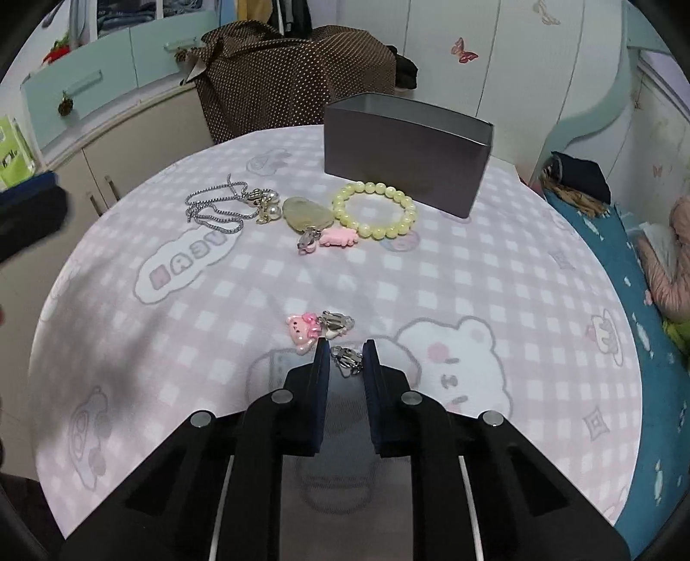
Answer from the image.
The camera's distance to the spot at pixel x=375, y=331 comes out to 140 mm.
The distance from the camera to the spot at pixel x=267, y=139 is 308 mm.
The spot at pixel x=204, y=71 and the spot at pixel x=327, y=186 differ in depth, and the closer of them is the spot at pixel x=327, y=186.
The range from the camera to the spot at pixel x=320, y=476 is 92 mm.
The estimated depth of the spot at pixel x=223, y=130 from the camera is 752 mm.
The camera sees the spot at pixel x=546, y=133 at a depth of 849 mm.
The real-world distance between the spot at pixel x=267, y=139 and the spot at pixel x=375, y=331 is approximately 297 mm.
